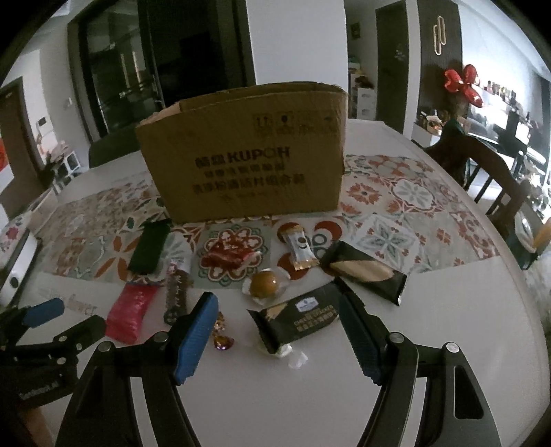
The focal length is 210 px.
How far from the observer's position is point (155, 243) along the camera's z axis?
0.814 feet

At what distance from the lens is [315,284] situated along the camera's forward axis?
0.20m

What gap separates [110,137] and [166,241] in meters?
0.80

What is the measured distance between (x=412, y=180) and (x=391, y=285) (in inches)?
9.54

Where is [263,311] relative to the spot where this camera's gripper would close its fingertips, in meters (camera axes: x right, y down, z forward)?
(-0.013, 0.023, 0.032)

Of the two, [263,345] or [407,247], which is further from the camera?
[407,247]

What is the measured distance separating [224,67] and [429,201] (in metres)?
1.54

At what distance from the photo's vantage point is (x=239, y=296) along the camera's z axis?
7.60 inches

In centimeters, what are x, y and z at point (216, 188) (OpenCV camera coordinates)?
(-7.4, -5.7, 23.6)

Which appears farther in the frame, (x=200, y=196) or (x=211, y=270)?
(x=200, y=196)

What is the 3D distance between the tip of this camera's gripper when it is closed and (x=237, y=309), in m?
0.07

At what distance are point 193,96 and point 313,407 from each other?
1740 millimetres

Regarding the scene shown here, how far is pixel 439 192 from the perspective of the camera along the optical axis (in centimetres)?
28.6

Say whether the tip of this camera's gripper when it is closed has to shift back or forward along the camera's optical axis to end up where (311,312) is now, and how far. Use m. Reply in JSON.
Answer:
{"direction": "forward", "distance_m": 0.032}

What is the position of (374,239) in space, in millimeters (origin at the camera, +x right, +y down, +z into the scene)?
(110, 3, 228)

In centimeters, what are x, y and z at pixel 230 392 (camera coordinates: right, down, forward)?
(-3.8, 12.1, 12.9)

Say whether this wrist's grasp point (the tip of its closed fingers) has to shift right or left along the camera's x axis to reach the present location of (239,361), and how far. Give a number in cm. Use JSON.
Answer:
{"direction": "left", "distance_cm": 3.3}

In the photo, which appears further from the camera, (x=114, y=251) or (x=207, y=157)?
(x=114, y=251)

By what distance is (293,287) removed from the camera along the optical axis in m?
0.20

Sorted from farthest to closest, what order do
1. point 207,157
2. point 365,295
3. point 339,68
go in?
point 339,68 → point 207,157 → point 365,295

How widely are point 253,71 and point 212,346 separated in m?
1.41

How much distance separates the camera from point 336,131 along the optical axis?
0.613 ft

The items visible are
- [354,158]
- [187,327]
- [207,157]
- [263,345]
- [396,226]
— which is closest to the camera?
[187,327]

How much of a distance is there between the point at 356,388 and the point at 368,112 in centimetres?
367.0

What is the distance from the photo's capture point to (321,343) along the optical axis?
0.508 feet

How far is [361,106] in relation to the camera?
2736 millimetres

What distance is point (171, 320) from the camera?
16.1 cm
